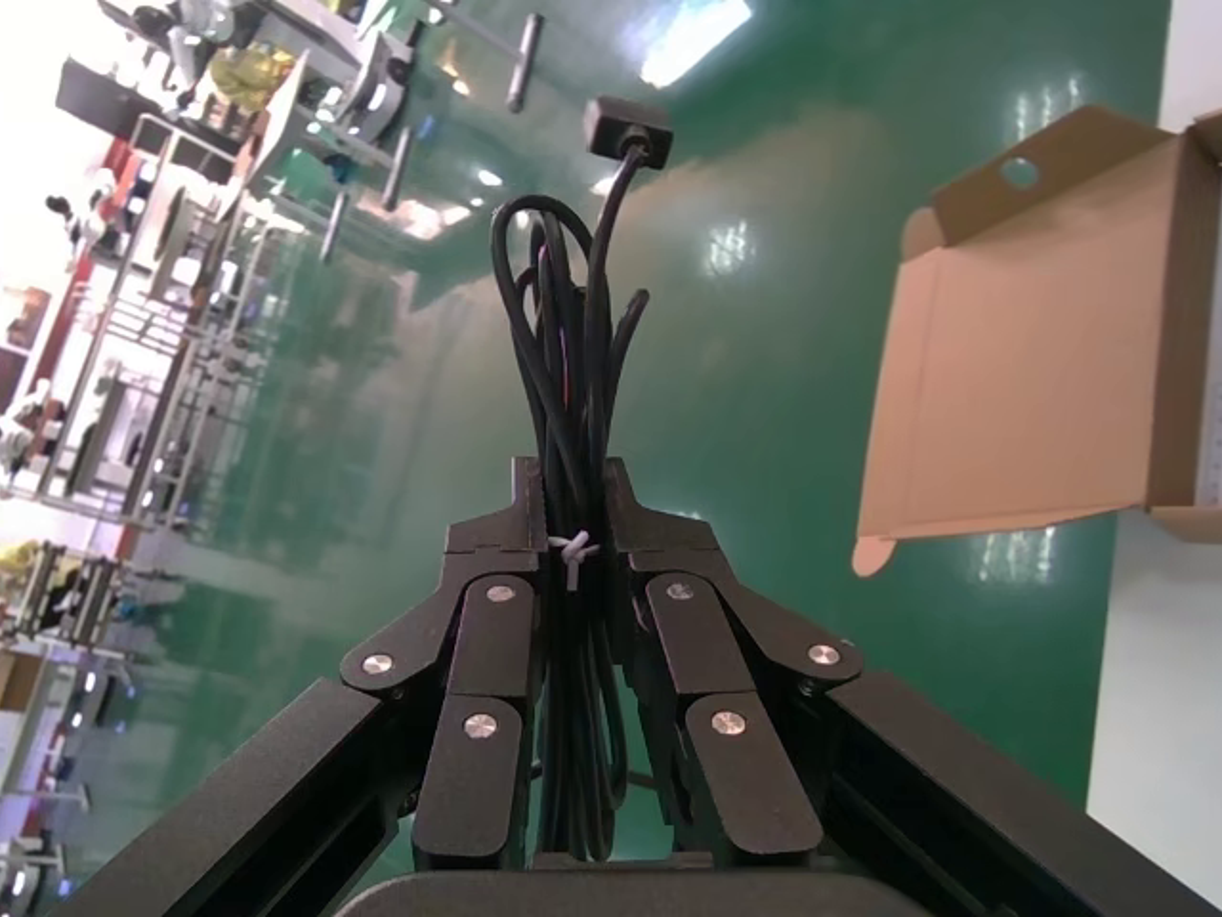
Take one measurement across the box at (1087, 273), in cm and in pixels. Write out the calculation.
Physical size ≈ 24.6 cm
Edges: (1087, 107), (1087, 514)
Size in pixels = 514 − 107 = 407 px
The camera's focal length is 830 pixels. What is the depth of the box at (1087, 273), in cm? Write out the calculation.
Depth = focal length × physical size / size in pixels = 830 × 24.6 / 407 = 50.2 cm
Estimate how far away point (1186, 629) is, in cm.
44.9
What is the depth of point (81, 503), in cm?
608.2
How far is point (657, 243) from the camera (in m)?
2.133
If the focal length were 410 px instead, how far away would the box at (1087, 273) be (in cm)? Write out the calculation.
Depth = focal length × physical size / size in pixels = 410 × 24.6 / 407 = 24.8 cm
